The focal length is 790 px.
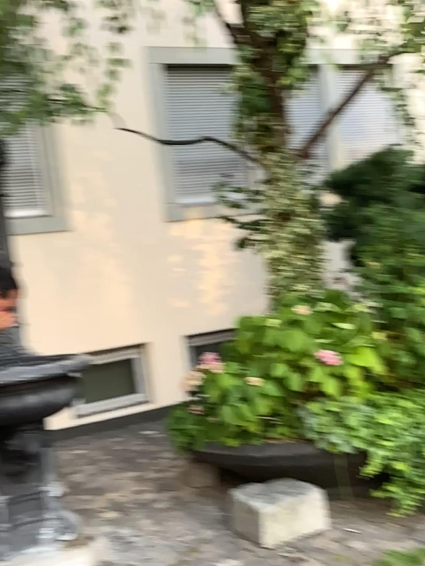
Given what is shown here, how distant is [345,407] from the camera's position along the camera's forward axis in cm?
393

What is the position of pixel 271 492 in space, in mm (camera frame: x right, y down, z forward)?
(295, 1042, 3909)

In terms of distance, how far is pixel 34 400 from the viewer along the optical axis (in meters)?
3.33

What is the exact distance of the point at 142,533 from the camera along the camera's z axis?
4074 mm

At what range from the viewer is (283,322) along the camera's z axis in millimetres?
4229

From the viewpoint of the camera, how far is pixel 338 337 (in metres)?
4.02

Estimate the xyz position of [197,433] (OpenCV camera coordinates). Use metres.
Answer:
(-0.08, 0.84, 4.41)

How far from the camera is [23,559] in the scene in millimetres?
3677

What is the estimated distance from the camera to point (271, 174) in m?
4.88

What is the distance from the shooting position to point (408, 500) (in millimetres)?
3700

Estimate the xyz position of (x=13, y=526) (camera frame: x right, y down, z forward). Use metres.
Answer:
(-0.97, 1.18, 3.80)

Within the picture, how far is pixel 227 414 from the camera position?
4.10 metres
